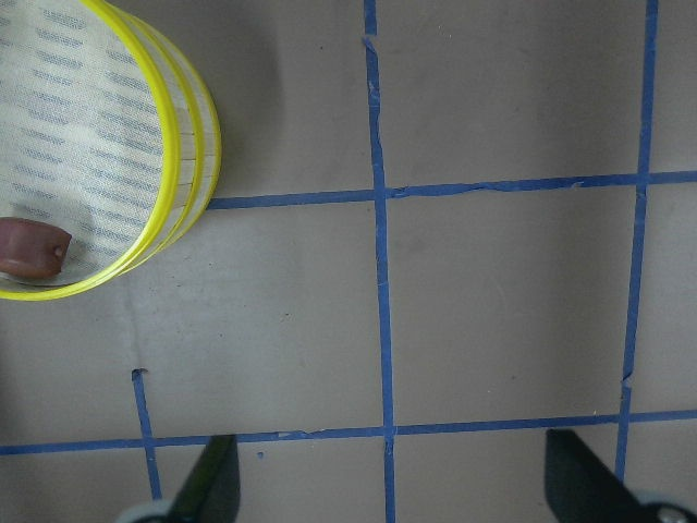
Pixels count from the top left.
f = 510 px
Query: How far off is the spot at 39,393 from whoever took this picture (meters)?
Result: 0.504 meters
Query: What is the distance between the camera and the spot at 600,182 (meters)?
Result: 0.455 meters
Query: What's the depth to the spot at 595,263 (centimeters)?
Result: 47.2 centimeters
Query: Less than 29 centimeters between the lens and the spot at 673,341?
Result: no
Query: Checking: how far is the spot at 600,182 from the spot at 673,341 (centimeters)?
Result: 17.6 centimeters
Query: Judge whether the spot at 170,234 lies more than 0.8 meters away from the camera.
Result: no
